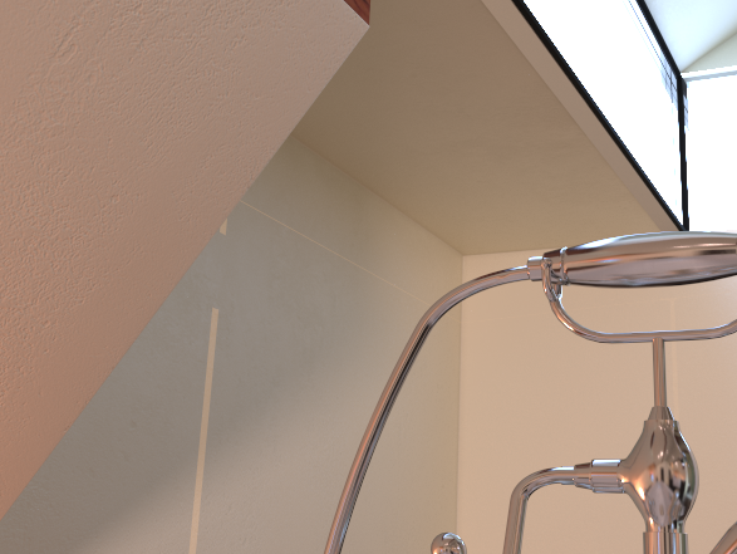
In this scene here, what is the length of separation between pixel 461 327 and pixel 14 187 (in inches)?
113

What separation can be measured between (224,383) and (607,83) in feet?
4.51

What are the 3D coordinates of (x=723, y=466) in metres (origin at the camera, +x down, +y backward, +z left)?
(0.59, -3.53, -1.11)

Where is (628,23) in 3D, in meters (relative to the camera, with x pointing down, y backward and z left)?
(-0.79, -3.47, -0.80)

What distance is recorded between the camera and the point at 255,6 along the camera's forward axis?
140 centimetres

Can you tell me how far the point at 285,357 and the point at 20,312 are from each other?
1503 mm

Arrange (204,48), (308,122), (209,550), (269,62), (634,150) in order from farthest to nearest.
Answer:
(634,150) → (308,122) → (209,550) → (269,62) → (204,48)

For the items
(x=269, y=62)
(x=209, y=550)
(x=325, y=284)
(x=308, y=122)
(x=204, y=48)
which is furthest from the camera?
(x=325, y=284)

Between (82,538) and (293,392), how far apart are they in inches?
34.3

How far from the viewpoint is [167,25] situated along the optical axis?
1.31m

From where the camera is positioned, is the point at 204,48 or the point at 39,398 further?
the point at 39,398

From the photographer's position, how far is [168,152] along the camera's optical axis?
143cm

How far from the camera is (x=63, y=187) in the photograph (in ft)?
4.37

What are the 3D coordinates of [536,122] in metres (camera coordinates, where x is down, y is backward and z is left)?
(-0.39, -2.85, -0.43)

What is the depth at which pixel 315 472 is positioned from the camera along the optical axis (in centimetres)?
298

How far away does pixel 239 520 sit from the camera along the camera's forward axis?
2.63 m

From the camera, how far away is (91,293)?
58.0 inches

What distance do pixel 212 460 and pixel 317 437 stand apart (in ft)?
1.65

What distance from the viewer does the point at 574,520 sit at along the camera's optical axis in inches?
145

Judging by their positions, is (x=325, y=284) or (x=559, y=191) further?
(x=559, y=191)

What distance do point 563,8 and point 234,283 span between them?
1056mm

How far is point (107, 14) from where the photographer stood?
1.24m

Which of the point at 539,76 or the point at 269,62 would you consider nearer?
the point at 269,62
